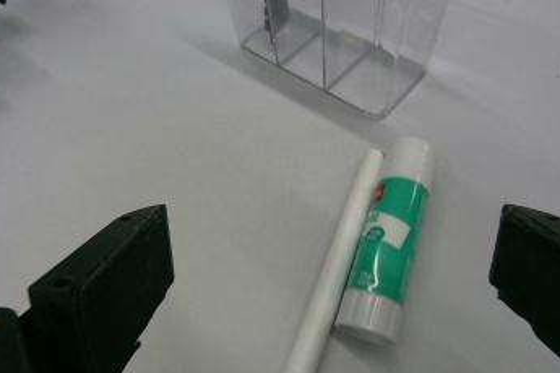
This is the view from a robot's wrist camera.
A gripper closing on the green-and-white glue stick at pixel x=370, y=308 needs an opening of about 2.3 centimeters.
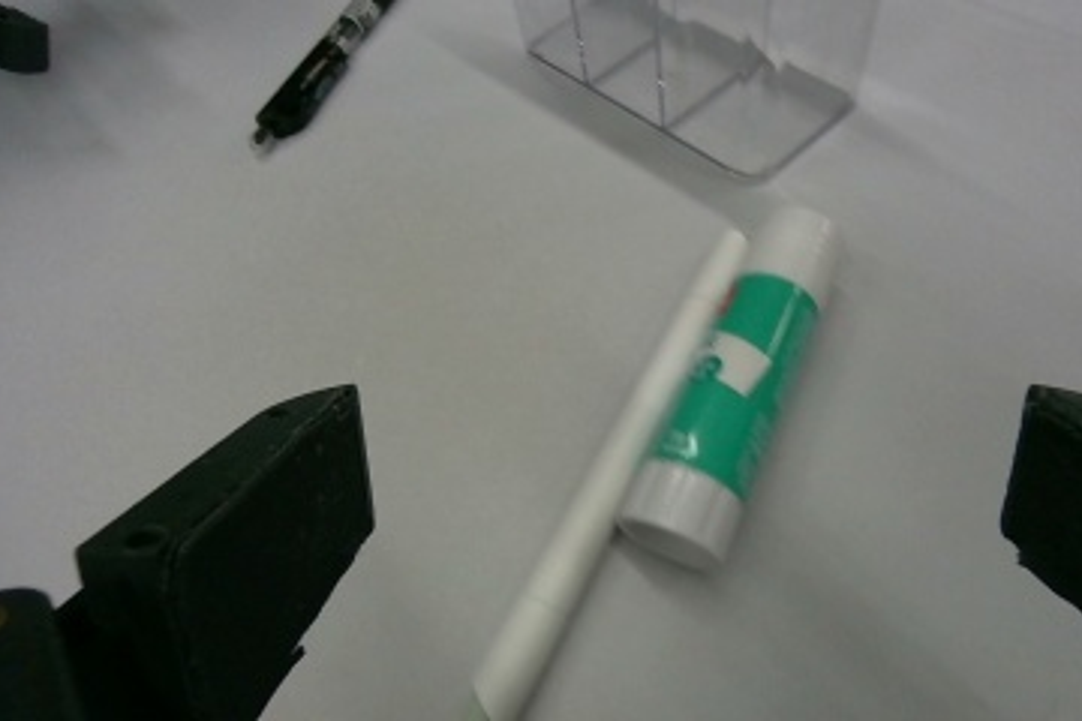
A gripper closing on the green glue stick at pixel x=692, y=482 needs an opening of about 2.3 centimeters.
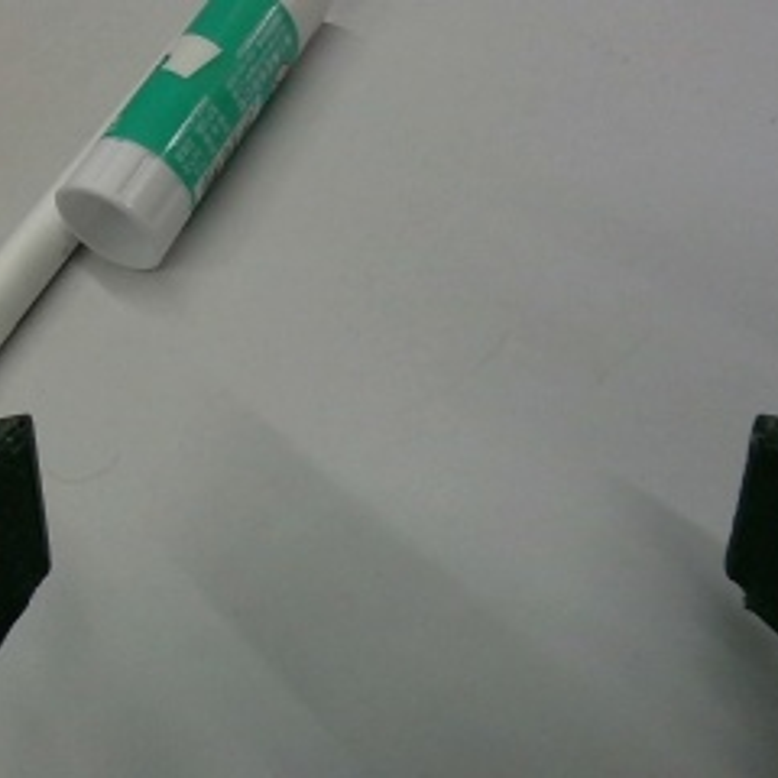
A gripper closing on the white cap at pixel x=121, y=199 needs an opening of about 2.4 centimeters.
